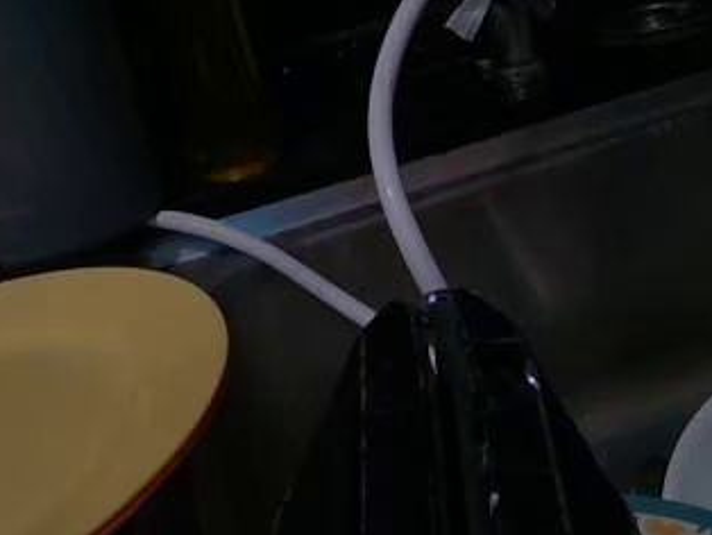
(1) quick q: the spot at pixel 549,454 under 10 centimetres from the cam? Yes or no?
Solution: yes
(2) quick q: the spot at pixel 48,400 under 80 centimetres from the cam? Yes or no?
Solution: yes
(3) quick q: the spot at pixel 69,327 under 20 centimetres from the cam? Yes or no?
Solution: no
